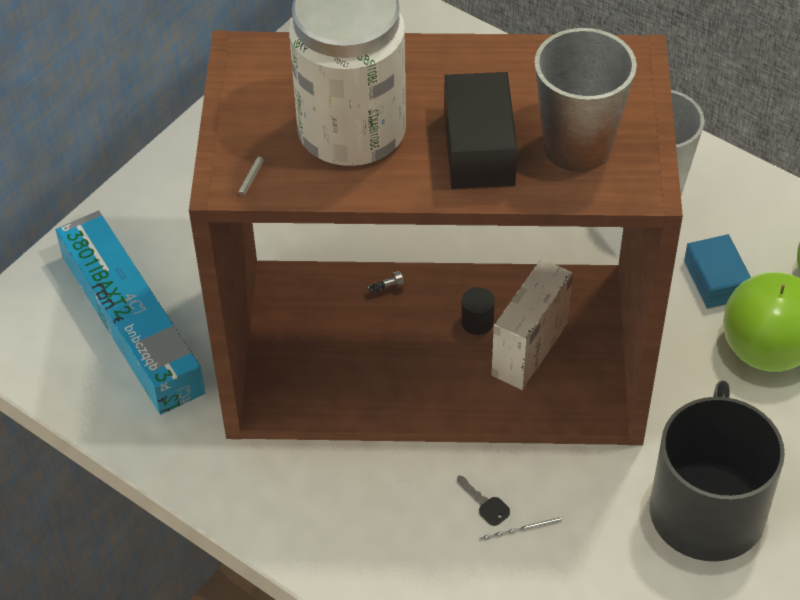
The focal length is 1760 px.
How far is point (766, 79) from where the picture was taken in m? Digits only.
1.76
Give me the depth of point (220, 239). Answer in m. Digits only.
1.28
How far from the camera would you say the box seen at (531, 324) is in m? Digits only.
1.39
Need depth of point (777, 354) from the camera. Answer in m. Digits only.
1.41
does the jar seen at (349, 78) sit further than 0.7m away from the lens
Yes
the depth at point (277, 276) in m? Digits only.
1.51
